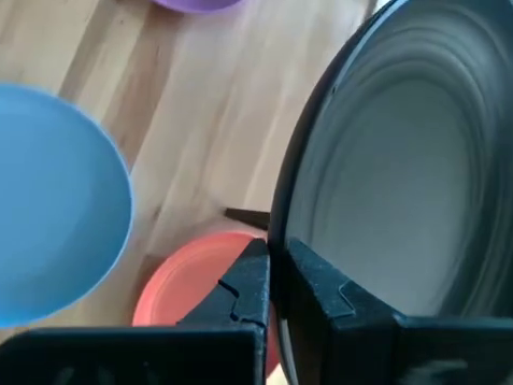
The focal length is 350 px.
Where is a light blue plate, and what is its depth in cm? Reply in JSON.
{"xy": [12, 197], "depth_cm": 30.8}
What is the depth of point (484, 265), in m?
0.193
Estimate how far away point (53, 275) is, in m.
0.320
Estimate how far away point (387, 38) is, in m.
0.126
